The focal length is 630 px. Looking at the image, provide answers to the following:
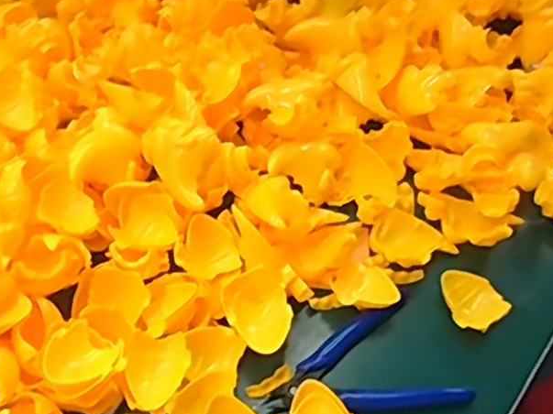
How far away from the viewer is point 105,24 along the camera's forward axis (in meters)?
0.564

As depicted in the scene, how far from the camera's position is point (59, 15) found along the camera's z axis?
57.1 cm

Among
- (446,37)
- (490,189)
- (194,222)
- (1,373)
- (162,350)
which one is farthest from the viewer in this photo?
(446,37)

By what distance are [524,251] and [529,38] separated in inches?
9.04

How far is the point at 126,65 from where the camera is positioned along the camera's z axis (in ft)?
1.739

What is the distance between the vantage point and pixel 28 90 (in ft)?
1.475

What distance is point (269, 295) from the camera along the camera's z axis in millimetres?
408

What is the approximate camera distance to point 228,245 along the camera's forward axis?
0.438 meters

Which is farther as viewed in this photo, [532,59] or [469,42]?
[532,59]

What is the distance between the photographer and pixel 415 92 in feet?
1.623

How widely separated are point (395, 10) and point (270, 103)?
14.6 centimetres

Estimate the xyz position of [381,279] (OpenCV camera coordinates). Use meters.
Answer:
(0.071, 0.049, 0.422)

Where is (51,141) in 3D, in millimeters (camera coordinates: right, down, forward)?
(-157, -46, 435)

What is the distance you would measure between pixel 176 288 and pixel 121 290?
1.39 inches

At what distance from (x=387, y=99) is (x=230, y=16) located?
0.145m

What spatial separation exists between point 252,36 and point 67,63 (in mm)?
151

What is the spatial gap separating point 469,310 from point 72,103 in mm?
339

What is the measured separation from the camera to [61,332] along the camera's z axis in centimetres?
36.6

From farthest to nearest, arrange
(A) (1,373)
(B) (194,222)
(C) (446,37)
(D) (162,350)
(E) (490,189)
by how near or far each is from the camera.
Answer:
(C) (446,37) → (E) (490,189) → (B) (194,222) → (D) (162,350) → (A) (1,373)

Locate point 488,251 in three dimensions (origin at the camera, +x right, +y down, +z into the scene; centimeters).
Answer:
(15.0, 3.1, 44.7)

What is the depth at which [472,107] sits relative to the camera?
0.495 meters

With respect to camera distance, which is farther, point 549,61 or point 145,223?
point 549,61
